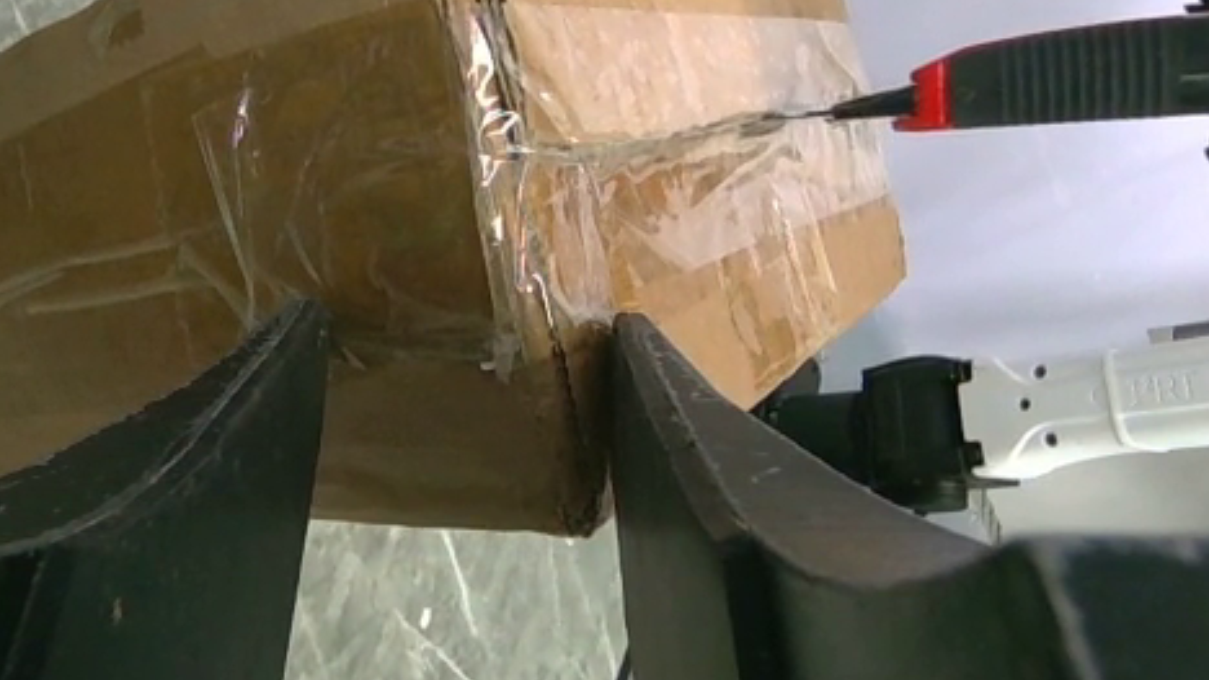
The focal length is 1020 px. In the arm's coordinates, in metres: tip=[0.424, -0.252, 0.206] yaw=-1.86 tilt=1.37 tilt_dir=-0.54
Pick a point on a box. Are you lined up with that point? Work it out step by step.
Box: at (450, 99)
Where the gripper would land if lowered vertically: (462, 330)
Offset right in the image ~ -0.024 m
Offset up in the image ~ 0.023 m
Image right, in the arm's axes = (cos(yaw), sin(yaw)) = (cos(-1.86), sin(-1.86)) = (-0.285, -0.958)
Image up, in the arm's axes = (-sin(yaw), cos(yaw)) = (0.958, -0.285)
Move = offset right * image right + offset up * image up = -0.024 * (-0.285, -0.958) + 0.023 * (0.958, -0.285) = (0.029, 0.016) m
New position = tip + move = (0.424, -0.252) + (0.029, 0.016) = (0.453, -0.236) m
Length of the move = sqrt(0.029**2 + 0.016**2) = 0.033 m
Lined up (within 0.02 m)? 0.033 >= 0.02, so no
